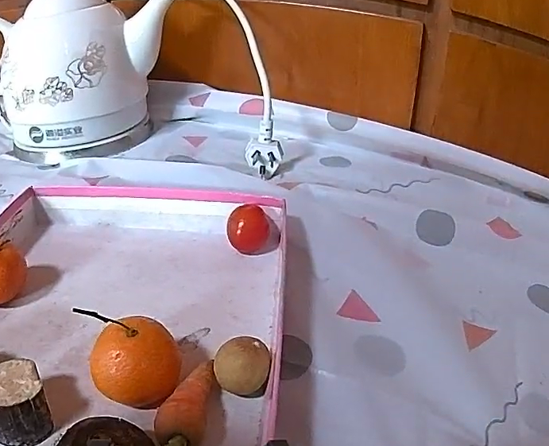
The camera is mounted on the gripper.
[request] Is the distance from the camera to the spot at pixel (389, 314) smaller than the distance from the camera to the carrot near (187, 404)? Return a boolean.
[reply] False
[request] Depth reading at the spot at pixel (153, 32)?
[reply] Approx. 437mm
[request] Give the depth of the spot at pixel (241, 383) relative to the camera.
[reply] Approx. 205mm
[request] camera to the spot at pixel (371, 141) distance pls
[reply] Approx. 476mm
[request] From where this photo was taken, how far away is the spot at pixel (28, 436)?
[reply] Approx. 170mm
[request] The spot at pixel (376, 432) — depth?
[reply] Approx. 206mm
